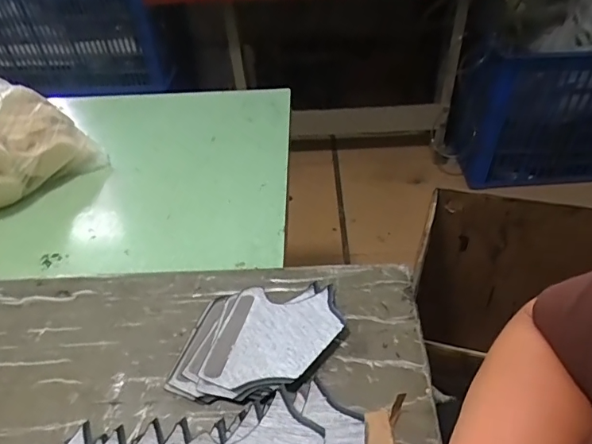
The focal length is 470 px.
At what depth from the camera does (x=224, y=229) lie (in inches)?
25.07

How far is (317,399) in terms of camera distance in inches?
15.52

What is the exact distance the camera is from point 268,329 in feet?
1.484

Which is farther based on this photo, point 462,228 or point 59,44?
point 59,44

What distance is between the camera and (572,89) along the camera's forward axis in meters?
1.428

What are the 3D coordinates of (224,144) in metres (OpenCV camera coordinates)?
(-0.118, -0.128, 0.777)

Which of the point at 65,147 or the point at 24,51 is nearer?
the point at 65,147

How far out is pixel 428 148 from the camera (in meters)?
1.915

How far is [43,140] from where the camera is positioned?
26.83 inches

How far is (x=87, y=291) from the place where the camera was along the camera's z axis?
19.87 inches

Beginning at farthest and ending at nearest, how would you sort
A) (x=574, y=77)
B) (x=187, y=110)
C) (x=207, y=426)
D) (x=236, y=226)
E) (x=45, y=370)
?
1. (x=574, y=77)
2. (x=187, y=110)
3. (x=236, y=226)
4. (x=45, y=370)
5. (x=207, y=426)

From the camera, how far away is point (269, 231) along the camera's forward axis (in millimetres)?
625

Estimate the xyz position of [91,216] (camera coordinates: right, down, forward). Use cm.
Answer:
(-28.5, -0.8, 65.6)

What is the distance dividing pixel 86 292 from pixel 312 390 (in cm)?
27.1

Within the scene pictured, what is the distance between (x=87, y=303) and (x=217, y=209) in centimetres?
22.2

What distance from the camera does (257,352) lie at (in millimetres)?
435

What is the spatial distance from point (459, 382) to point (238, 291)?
327mm

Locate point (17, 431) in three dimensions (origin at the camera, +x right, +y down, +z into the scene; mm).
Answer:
(-245, 185, 414)

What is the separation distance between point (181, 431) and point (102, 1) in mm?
1313

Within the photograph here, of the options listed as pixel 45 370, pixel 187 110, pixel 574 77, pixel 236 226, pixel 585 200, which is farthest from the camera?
pixel 585 200

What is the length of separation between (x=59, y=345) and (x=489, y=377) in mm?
396

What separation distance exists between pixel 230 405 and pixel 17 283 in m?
0.285

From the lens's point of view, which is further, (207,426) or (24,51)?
(24,51)
